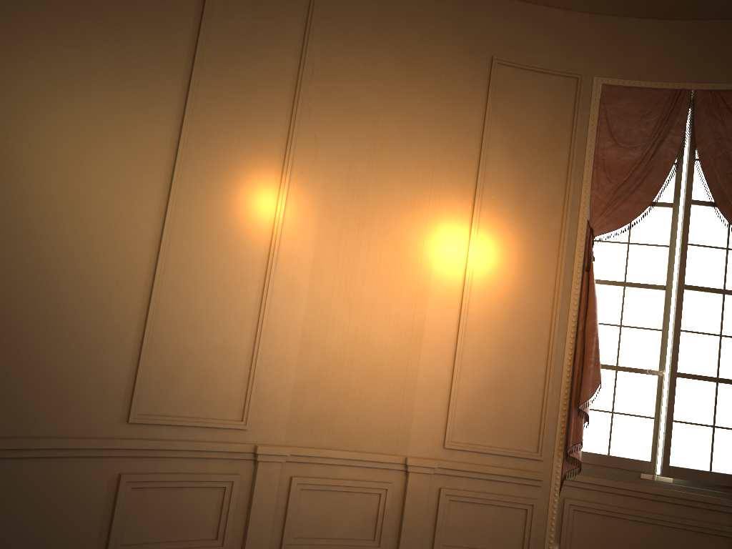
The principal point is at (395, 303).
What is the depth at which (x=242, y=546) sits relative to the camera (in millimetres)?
3738

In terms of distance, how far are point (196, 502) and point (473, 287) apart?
88.4 inches

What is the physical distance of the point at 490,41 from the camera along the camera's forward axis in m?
4.61

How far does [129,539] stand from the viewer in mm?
3339

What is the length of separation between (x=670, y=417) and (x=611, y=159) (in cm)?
186

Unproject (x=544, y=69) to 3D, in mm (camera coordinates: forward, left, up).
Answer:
(4641, -1091, 1714)

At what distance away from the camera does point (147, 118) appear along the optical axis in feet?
11.0

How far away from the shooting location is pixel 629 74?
15.3ft

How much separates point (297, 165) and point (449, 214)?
111cm

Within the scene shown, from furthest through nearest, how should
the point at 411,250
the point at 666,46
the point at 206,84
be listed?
the point at 666,46 → the point at 411,250 → the point at 206,84

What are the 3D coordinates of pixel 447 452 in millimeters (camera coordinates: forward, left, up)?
(4288, -356, -1003)

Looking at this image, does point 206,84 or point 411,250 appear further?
point 411,250

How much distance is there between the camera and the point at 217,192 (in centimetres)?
367

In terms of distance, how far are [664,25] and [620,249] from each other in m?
1.68

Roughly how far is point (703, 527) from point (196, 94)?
427cm

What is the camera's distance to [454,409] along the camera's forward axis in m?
4.32

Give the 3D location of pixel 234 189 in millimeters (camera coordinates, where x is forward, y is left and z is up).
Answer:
(3740, 947, 672)

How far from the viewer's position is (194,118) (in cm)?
357

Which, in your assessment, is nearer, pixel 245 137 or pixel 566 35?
pixel 245 137

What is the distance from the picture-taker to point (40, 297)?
9.73 feet

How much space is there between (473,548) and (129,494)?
2.23m

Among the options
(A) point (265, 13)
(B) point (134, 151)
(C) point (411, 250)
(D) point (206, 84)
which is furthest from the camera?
(C) point (411, 250)

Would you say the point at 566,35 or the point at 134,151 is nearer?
the point at 134,151
